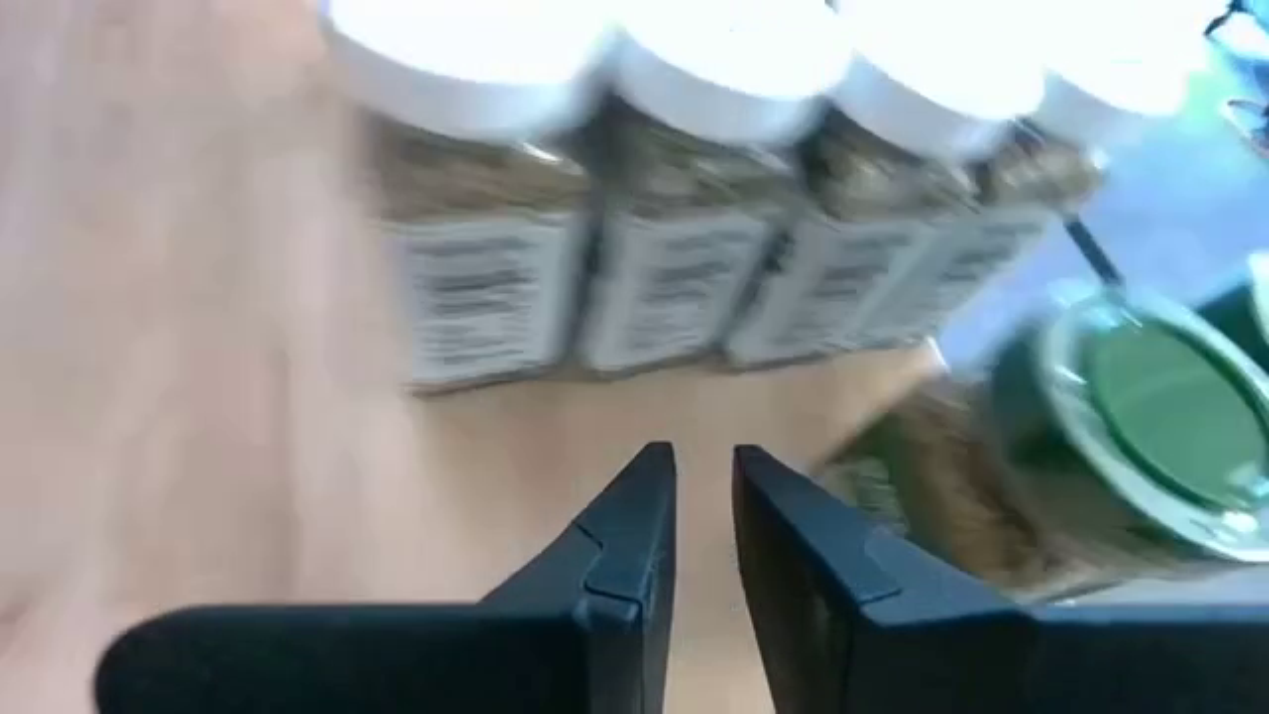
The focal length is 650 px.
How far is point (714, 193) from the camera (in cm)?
13.3
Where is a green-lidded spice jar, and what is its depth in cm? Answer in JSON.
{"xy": [1125, 385], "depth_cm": 11.6}
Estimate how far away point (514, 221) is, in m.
0.126
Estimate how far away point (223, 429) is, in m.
0.209
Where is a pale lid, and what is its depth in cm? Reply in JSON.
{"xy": [472, 70], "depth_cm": 9.8}
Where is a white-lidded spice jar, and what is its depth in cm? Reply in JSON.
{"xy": [932, 96], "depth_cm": 12.1}
